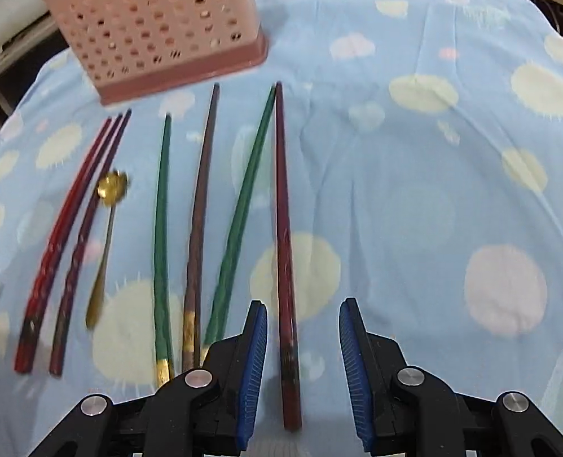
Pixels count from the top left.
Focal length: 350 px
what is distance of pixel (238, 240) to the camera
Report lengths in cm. 19.3 centimeters
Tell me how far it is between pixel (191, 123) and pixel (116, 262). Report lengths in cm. 12.3 centimeters
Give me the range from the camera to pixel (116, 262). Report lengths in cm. 20.5 centimeters
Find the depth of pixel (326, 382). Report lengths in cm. 14.3 centimeters
